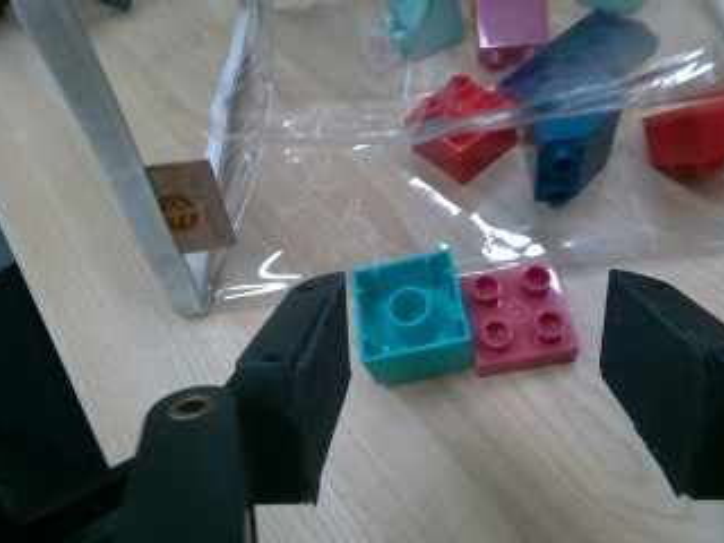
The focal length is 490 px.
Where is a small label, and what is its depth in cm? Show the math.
Location: (186, 188)
Endpoints: (177, 164), (207, 249)
Size in the image = √((207 - 177)² + (249 - 164)²) = 90 px
Real size ≈ 2.9 cm
Depth = focal length · real size / size in the image = 490 · 2.9 / 90 = 15.8 cm
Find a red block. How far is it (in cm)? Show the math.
Location: (516, 304)
Endpoints: (512, 270), (529, 368)
Size in the image = √((529 - 512)² + (368 - 270)²) = 99 px
Real size ≈ 3.1 cm
Depth = focal length · real size / size in the image = 490 · 3.1 / 99 = 15.3 cm
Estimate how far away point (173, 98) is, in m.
0.249
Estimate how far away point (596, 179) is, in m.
0.189
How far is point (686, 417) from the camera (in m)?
0.074
